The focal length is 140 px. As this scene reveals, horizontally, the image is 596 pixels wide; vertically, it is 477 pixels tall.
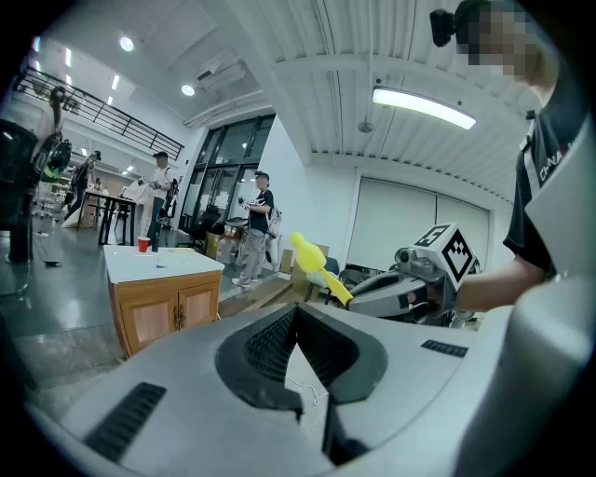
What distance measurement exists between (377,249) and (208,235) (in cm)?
337.6

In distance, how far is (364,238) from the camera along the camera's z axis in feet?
8.253

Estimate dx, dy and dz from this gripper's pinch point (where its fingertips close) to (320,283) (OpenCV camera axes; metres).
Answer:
(0.386, 0.685, 1.962)

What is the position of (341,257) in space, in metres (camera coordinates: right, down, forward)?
(0.865, 0.411, 2.539)

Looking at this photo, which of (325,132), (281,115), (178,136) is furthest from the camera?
(178,136)

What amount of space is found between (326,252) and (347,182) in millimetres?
1478

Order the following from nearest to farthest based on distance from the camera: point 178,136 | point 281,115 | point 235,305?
point 235,305 < point 281,115 < point 178,136

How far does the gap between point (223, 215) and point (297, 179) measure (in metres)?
2.351

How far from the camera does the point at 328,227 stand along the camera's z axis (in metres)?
2.662

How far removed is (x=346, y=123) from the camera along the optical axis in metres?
1.731

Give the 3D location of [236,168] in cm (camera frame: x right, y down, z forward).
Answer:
(-179.6, -206.1, 386.2)

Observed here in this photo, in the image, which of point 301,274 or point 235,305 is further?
point 301,274

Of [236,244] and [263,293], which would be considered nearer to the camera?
[263,293]

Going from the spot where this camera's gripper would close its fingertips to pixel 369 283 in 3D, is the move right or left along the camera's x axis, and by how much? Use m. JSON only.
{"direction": "right", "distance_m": 0.112}

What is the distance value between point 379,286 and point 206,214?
11.523 ft

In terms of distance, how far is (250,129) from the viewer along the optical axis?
3852mm

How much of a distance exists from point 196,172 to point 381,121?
18.424ft

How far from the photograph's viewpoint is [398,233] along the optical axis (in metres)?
2.339

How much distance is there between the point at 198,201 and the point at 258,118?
3.352 m

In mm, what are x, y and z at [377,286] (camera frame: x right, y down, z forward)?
(136, 84, 205)

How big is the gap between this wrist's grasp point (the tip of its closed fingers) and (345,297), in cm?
9.9

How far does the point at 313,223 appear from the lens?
274.7cm

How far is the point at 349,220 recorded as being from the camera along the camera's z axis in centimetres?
255.2

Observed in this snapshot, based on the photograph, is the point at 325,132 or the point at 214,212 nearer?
the point at 325,132

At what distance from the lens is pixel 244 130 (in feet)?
12.837

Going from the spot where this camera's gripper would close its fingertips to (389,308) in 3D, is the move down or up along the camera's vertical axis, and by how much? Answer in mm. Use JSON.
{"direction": "down", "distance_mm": 41}

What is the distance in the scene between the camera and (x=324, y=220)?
269.2 centimetres
